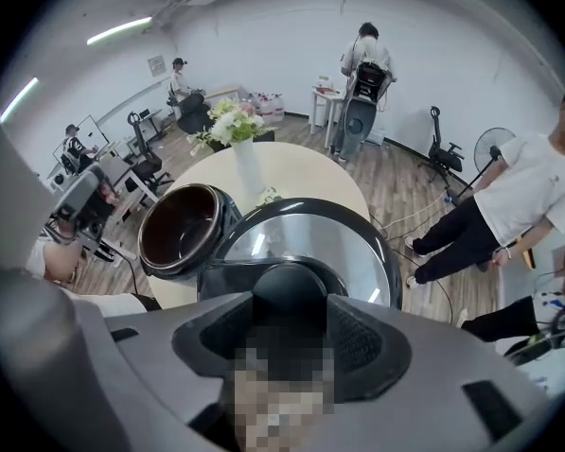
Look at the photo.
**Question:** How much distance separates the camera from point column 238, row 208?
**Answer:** The depth is 0.56 m.

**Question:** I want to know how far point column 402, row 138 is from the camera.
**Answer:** It's 1.91 m away.

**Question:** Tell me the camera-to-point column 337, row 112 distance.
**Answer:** Looks like 2.26 m.

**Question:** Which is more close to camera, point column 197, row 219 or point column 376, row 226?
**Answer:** Point column 197, row 219 is the nearer one.

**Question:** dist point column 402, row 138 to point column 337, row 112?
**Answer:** Best guess: 1.36 m.

